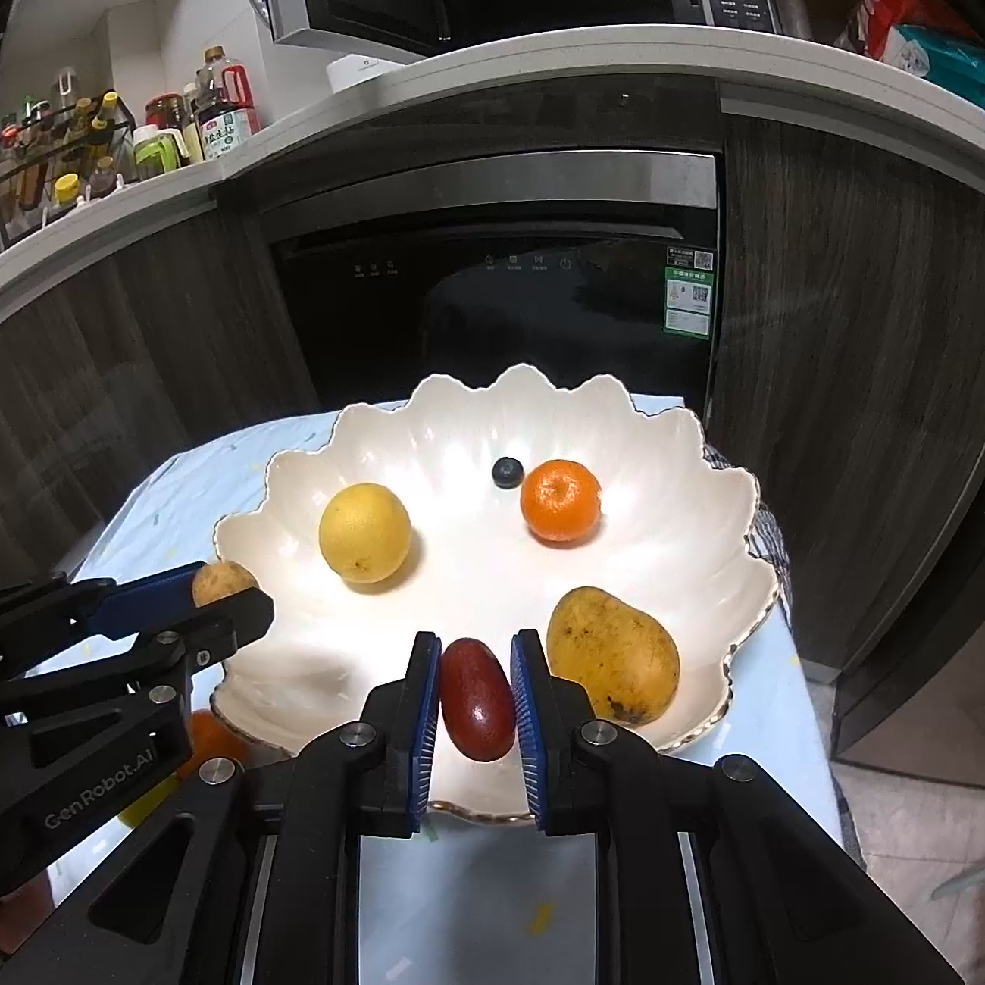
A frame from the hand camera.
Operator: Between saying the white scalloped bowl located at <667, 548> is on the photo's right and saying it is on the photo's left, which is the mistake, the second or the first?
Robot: the second
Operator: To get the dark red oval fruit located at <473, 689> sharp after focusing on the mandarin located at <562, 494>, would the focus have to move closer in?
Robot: yes
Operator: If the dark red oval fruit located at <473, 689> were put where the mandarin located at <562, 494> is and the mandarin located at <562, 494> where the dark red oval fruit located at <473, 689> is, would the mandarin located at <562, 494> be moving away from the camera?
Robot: no
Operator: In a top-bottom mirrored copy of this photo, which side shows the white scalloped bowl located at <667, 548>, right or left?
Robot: right
